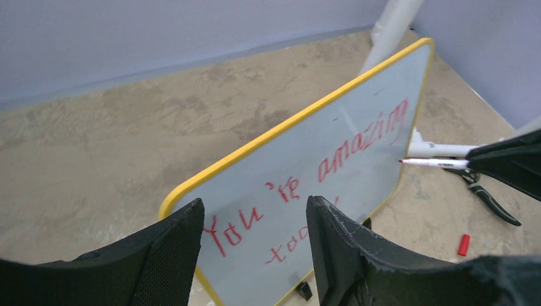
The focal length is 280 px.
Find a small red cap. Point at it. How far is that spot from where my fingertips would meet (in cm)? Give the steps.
Where the fingertips would meet: at (259, 200), depth ≈ 14.8 cm
Small red cap: at (464, 242), depth ≈ 48.0 cm
Ahead = object depth - fingertip depth = 48.0 - 14.8 = 33.2 cm
Right of the fingertips ≈ 34.5 cm
Down from the fingertips ≈ 13.0 cm
Total distance = √(ahead² + right² + down²) = √(33.2² + 34.5² + 13.0²) = 49.6 cm
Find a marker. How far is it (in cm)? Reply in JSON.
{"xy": [452, 164], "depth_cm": 30.7}
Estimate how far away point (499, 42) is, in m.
0.670
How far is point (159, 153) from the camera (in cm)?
48.6
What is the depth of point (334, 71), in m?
0.665
